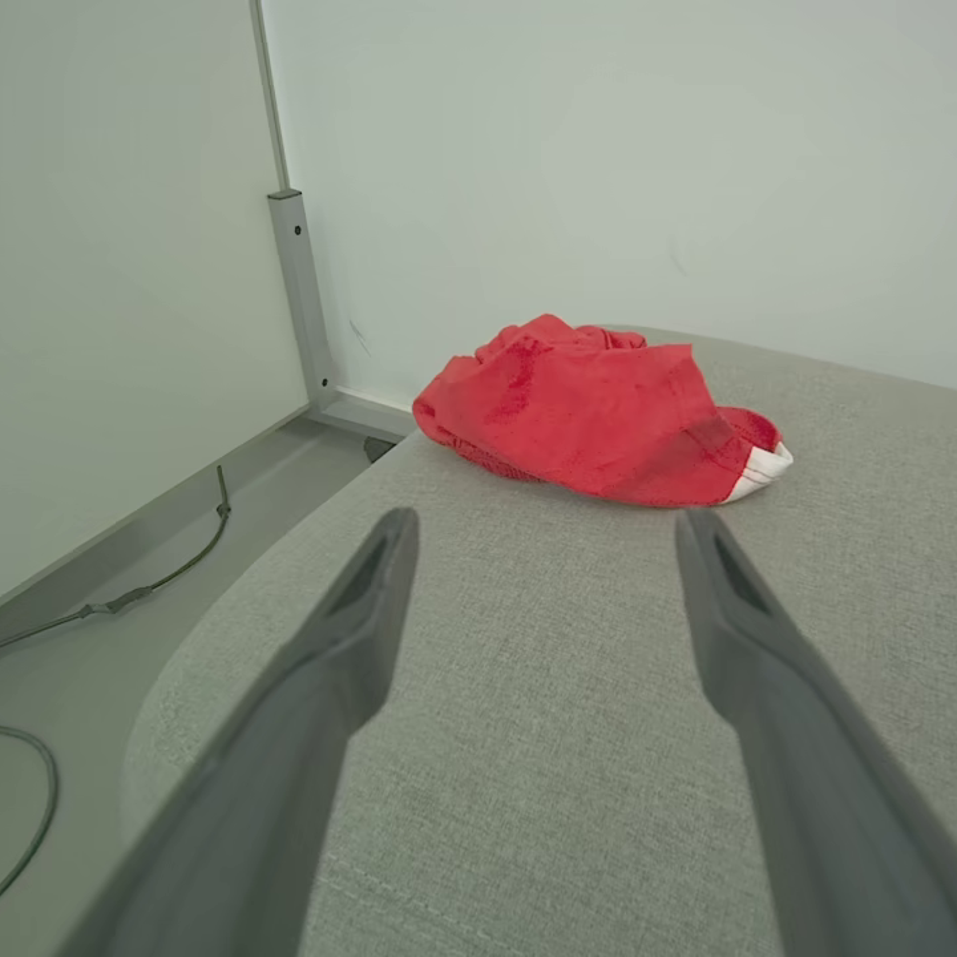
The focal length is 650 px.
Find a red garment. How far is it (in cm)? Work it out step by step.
Position in the image: (594, 411)
Edges: (437, 375), (792, 454)
Size in the image = √((792 - 437)² + (454 - 375)²) = 364 px
Actual size ≈ 19.6 cm
Distance from the camera = focal length · actual size / size in the image = 650 · 19.6 / 364 = 35.0 cm
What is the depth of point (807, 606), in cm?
28.1
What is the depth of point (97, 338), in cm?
64.8
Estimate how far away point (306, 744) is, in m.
0.07
